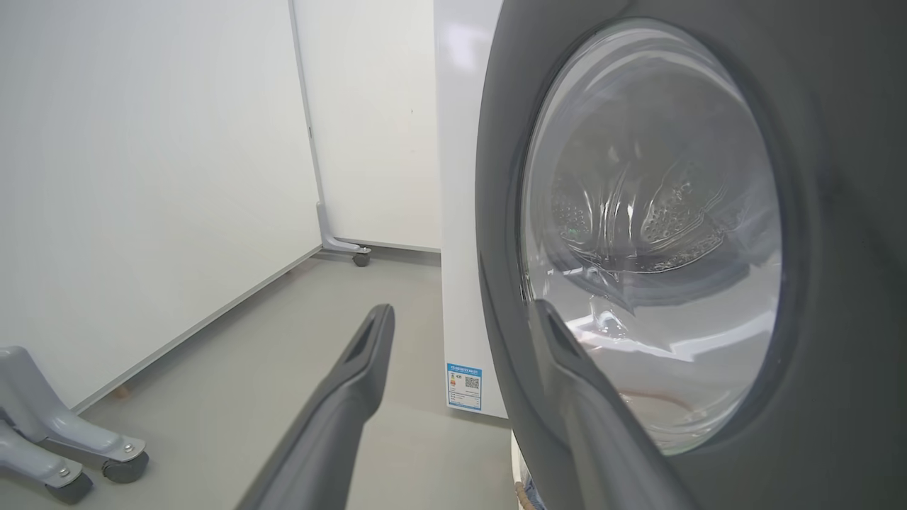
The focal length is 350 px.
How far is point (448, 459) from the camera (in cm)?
59.5
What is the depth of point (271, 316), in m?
0.982
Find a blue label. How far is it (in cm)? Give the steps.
Pixel: (465, 386)
Edge pixels: (447, 387), (481, 387)
Apparent size = 481 − 447 = 34 px
True size ≈ 6.2 cm
Distance from the camera = focal length × true size ÷ apparent size = 350 × 6.2 ÷ 34 = 63.8 cm
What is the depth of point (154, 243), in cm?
70.2
